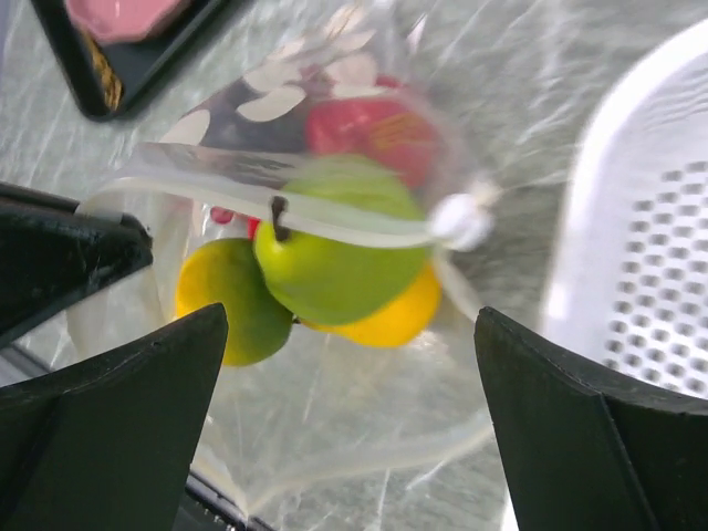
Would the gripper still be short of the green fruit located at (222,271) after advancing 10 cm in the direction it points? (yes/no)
no
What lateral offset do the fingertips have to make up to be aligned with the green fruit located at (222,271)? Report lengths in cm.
left: 6.6 cm
